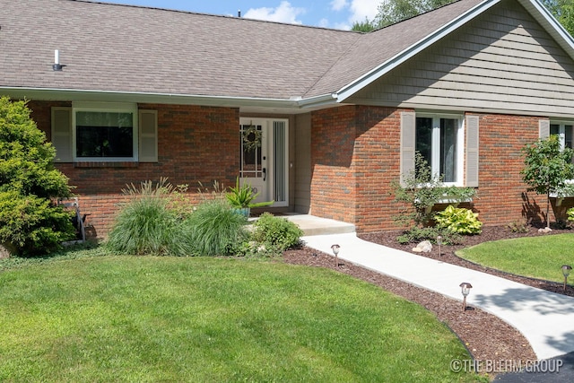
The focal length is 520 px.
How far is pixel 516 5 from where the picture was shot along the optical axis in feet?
41.0

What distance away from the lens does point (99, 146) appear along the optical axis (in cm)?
1029

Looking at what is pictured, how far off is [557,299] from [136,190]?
25.1 feet

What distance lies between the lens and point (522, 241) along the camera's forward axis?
410 inches

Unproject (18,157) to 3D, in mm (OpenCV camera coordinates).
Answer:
(-4215, -535, 8180)

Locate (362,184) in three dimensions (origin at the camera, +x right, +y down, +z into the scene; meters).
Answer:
(1.57, -0.15, 10.81)

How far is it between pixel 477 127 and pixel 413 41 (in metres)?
2.66

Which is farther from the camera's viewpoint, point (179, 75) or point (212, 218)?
point (179, 75)

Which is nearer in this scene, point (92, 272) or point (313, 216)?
point (92, 272)

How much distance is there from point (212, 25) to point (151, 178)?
567 cm

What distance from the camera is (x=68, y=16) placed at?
40.8 feet

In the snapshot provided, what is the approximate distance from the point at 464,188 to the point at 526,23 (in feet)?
15.1

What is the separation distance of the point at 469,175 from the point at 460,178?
21 centimetres

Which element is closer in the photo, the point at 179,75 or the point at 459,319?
the point at 459,319

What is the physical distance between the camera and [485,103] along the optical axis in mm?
12172

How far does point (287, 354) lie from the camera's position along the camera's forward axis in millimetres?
4477

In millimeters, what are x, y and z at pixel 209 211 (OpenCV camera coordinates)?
(-1345, 342, 9039)

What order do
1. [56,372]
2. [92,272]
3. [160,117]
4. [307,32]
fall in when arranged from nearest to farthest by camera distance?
1. [56,372]
2. [92,272]
3. [160,117]
4. [307,32]

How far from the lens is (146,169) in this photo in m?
10.6

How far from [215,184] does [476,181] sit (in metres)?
6.10

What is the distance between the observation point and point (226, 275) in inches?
279

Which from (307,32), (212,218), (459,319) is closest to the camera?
(459,319)

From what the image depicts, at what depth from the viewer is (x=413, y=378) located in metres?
4.07
